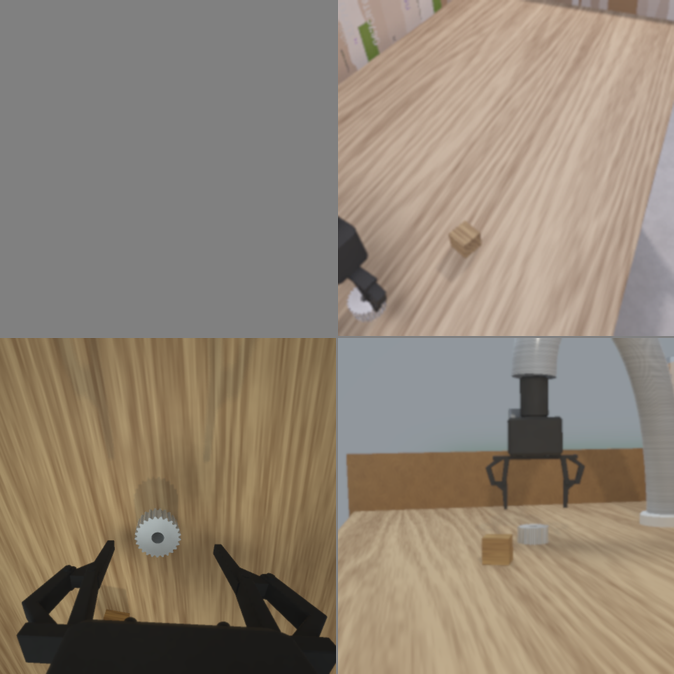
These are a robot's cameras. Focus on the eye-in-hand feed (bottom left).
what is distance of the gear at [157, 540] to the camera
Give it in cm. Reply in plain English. The depth of the gear at [157, 540] is 17.7 cm.
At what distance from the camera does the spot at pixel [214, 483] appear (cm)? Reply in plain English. The image puts the spot at pixel [214, 483] at a depth of 17.9 cm.
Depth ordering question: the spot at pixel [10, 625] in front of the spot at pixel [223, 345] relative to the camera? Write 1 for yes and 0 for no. 0
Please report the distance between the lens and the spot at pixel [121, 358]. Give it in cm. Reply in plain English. From where the picture was taken, the spot at pixel [121, 358] is about 13.7 cm away.
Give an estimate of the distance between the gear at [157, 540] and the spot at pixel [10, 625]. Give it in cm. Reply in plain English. distance from the gear at [157, 540] to the spot at pixel [10, 625] is roughly 26.9 cm
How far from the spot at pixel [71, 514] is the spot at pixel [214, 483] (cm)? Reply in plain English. The estimated distance from the spot at pixel [71, 514] to the spot at pixel [214, 483] is 15.6 cm.
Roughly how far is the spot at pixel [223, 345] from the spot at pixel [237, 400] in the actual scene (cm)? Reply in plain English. A string stretched from the spot at pixel [223, 345] to the spot at pixel [237, 400] would measure 4.3 cm.
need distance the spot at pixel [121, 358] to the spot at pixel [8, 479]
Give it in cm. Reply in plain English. The distance from the spot at pixel [121, 358] to the spot at pixel [8, 479] is 16.2 cm.
